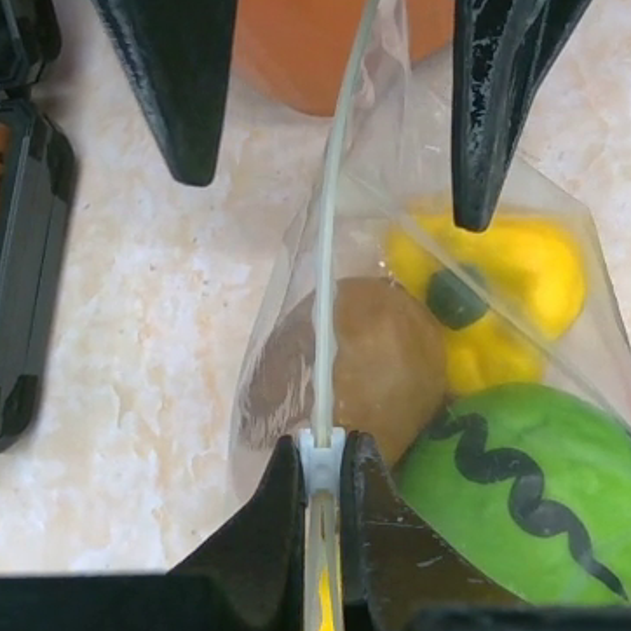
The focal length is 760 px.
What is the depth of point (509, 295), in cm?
23.9
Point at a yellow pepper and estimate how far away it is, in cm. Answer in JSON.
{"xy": [522, 265], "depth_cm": 23.8}
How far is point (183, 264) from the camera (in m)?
0.450
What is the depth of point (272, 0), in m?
0.313
